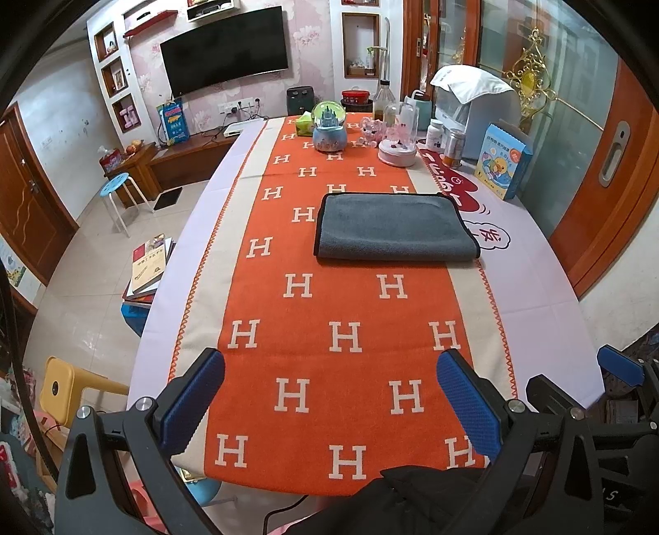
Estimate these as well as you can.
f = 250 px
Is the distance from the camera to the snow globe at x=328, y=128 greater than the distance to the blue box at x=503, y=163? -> Yes.
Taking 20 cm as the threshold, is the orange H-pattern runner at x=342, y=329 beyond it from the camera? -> Yes.
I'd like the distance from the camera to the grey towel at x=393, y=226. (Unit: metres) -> Its depth is about 0.462 m.
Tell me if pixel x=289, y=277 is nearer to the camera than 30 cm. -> No.
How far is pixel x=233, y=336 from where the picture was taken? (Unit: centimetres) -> 35.7 cm or so.
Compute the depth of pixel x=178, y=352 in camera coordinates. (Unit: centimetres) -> Roughly 34.3 cm from the viewpoint.
